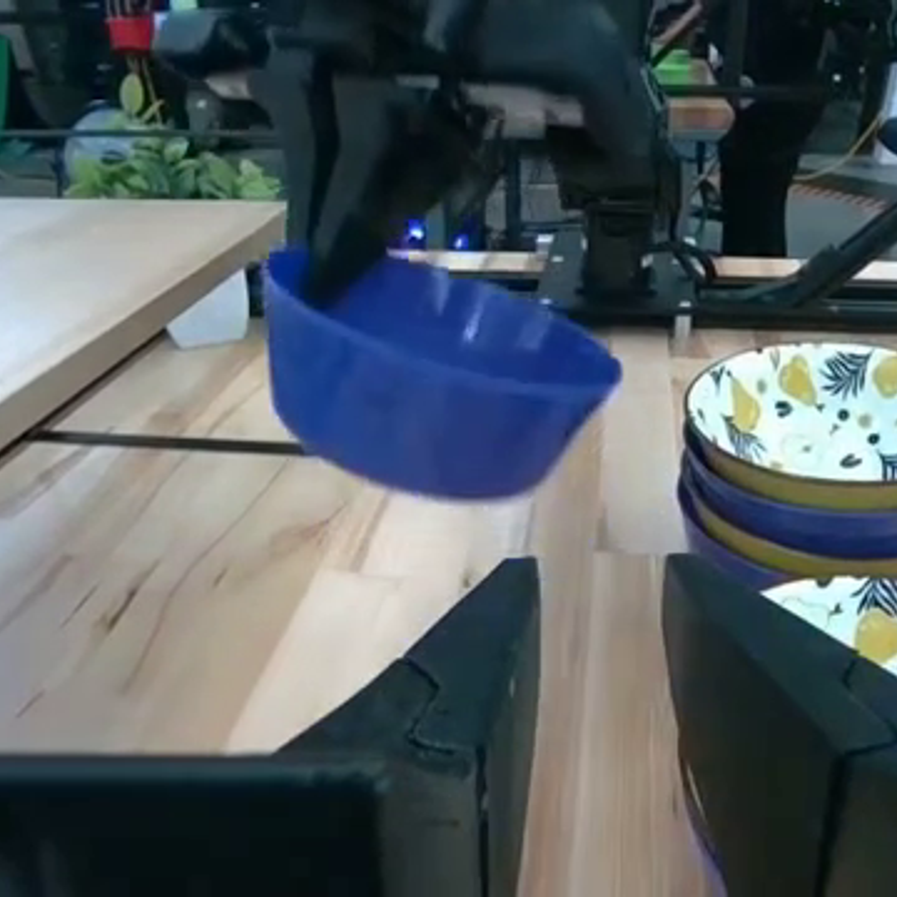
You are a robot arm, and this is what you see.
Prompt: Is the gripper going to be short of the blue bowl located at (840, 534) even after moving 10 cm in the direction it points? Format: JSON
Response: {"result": true}

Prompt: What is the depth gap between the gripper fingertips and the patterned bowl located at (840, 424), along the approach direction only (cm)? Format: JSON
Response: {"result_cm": 26.0}

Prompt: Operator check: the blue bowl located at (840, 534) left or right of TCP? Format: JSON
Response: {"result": "right"}

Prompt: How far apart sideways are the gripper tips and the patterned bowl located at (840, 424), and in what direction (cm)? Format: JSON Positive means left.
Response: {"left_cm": -13.1}

